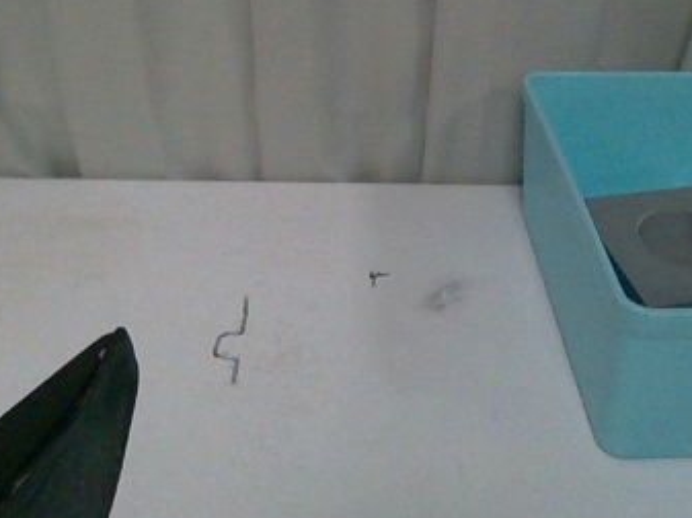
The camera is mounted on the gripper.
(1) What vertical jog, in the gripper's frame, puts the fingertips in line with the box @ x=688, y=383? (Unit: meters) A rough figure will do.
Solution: For the arm to point straight at the box @ x=688, y=383, its up/down shift in the tool frame is 0.20 m down.
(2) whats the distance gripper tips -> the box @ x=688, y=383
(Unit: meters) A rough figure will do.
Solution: The Euclidean distance from the gripper fingertips to the box @ x=688, y=383 is 0.30 m.
